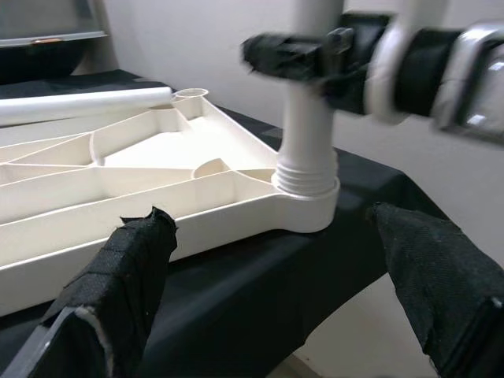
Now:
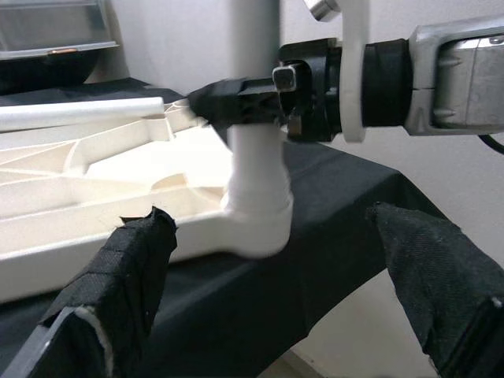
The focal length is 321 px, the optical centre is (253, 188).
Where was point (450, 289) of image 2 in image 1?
on the gripper
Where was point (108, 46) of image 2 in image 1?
[96, 35]
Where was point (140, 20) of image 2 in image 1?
[130, 9]
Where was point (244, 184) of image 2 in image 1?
moved
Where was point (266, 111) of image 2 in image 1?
moved
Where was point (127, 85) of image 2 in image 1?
[116, 77]
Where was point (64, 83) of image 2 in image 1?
[49, 75]
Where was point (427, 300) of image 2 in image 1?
on the gripper
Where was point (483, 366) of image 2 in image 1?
on the gripper
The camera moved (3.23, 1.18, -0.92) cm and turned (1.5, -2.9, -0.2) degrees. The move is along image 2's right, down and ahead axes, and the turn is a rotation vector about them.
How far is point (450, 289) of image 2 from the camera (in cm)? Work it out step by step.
In image 1: it moves with the camera, so can't triangulate
Estimated depth ≈ 6.8 cm
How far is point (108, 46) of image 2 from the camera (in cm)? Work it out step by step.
In image 1: (96, 35)
Lens distortion: small
Corrected for the turn = (96, 35) rotated by (-1.5, 2.9, 0.2) degrees = (118, 48)
Shift in x = 118 - 108 = 10 px
Pixels from centre = 118 - 253 = -135 px
Depth = (focal length × move right - pixels from centre × move ahead) / shift = (321 × 3.23 - (-135) × (-0.92)) / 10 = (1036.83 - 124.2) / 10 = 912.63 / 10 = 91.3 cm
